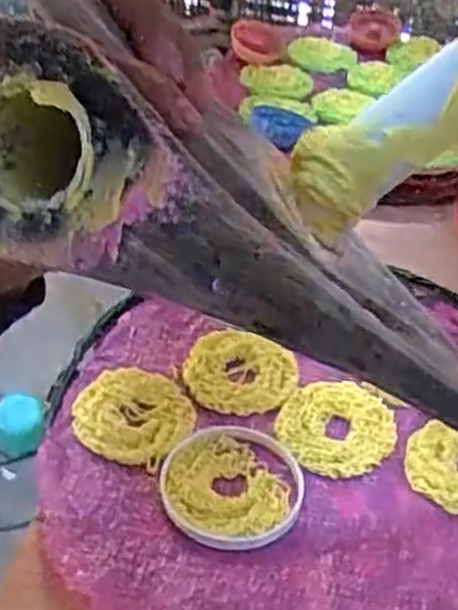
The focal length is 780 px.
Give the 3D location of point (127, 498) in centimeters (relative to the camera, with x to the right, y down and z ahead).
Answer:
(-6.3, 12.0, 48.5)

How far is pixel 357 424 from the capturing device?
0.528 meters

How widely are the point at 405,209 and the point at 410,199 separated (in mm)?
16

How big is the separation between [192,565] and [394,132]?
279mm

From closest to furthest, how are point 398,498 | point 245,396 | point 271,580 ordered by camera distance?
1. point 271,580
2. point 398,498
3. point 245,396

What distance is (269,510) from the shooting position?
474mm

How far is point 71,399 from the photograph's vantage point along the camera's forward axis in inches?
21.14

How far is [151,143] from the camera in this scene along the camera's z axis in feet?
0.786

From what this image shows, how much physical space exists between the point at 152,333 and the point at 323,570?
0.228 meters

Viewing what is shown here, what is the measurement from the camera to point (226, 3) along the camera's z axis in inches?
53.05

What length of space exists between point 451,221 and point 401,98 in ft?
1.440

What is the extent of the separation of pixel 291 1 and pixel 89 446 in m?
0.990

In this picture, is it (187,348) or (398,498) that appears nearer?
(398,498)

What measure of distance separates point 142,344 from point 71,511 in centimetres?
15.0

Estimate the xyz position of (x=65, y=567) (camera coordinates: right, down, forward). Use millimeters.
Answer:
(-92, 149, 443)

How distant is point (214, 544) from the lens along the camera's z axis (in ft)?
1.516

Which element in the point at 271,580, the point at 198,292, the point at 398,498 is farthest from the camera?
the point at 398,498

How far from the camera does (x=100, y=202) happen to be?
245 millimetres

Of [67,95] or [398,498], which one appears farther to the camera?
[398,498]

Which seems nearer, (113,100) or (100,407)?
(113,100)

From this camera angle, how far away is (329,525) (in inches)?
18.67

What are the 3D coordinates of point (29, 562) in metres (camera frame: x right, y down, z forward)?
(-0.114, 0.147, 0.450)

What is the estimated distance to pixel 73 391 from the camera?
54.7 cm
